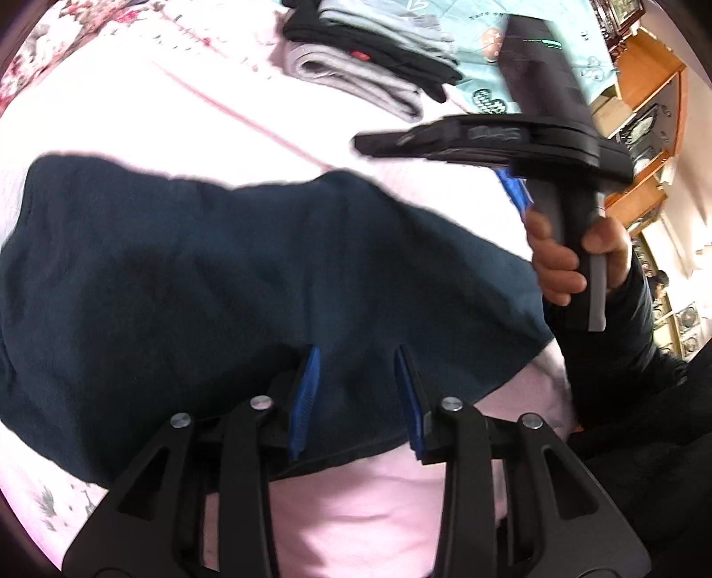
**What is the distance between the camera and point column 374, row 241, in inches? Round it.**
~8in

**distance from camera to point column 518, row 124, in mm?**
~107mm

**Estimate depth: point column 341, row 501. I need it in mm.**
~98mm

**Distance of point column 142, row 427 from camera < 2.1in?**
No

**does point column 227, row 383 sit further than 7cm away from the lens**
Yes

